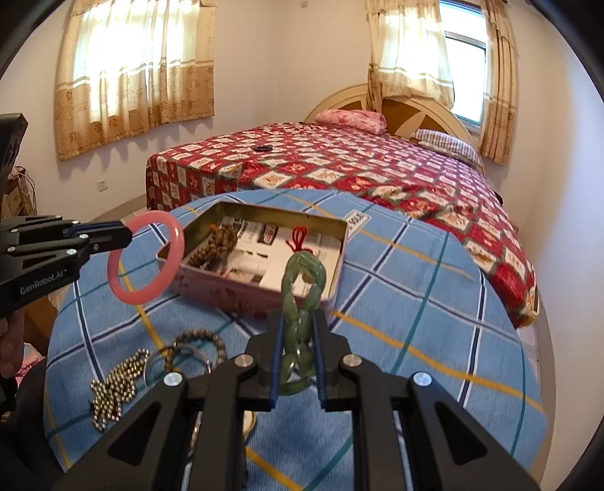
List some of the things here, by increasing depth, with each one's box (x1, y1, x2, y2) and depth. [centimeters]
- metal tin box: [157, 201, 348, 319]; 21.6 cm
- bed: [146, 84, 539, 327]; 72.4 cm
- plaid pillow: [410, 129, 484, 175]; 139.7 cm
- pink pillow: [316, 109, 387, 135]; 165.9 cm

